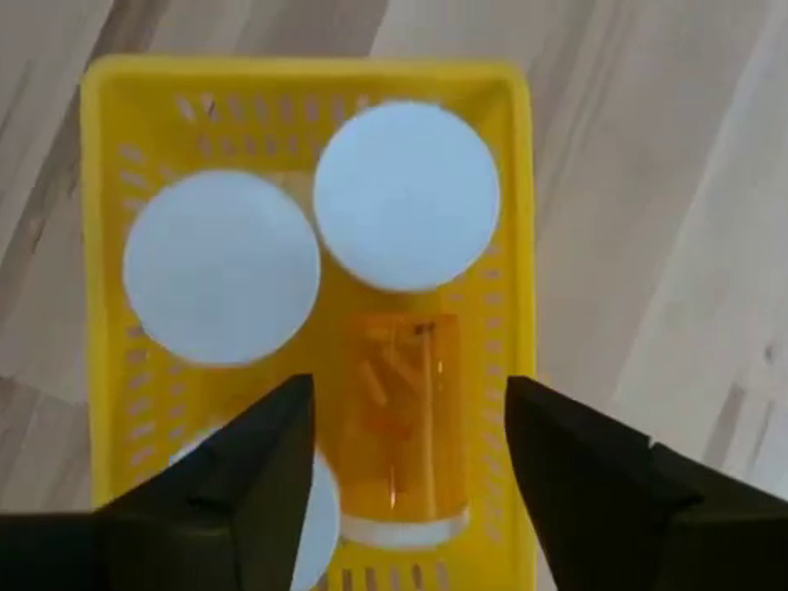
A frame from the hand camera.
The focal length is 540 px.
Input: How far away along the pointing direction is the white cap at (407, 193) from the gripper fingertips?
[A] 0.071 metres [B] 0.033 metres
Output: B
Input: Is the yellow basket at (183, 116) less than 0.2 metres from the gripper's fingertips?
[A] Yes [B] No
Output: A
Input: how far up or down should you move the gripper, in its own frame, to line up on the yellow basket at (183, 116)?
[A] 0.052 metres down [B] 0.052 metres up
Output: B
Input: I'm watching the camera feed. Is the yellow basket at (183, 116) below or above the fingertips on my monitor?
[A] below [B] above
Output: B
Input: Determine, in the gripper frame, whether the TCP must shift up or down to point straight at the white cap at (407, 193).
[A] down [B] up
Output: B
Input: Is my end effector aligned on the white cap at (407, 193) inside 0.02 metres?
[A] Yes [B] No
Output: B
